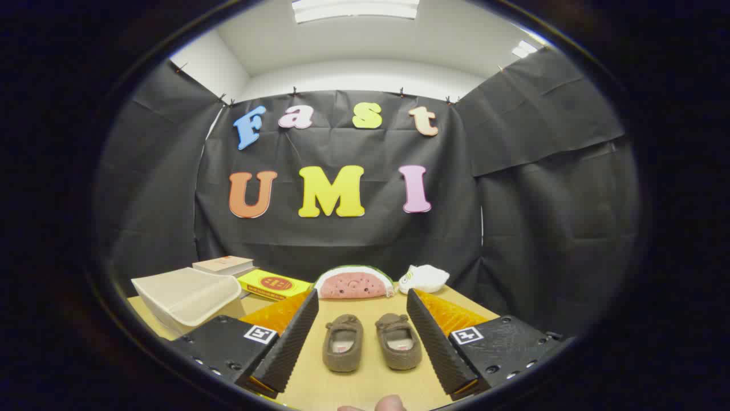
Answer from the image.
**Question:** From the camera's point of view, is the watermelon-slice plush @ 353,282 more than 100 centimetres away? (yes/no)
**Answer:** no

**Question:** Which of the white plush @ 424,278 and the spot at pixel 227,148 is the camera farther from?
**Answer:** The spot at pixel 227,148 is the more distant one.

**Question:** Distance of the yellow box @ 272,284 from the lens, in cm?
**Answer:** Its depth is about 56.3 centimetres.

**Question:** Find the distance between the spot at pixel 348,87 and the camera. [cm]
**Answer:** Its depth is about 106.9 centimetres.

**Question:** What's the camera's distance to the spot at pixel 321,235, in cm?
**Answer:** 92.6 centimetres or so.

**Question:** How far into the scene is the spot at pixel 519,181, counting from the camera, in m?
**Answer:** 0.696 metres.

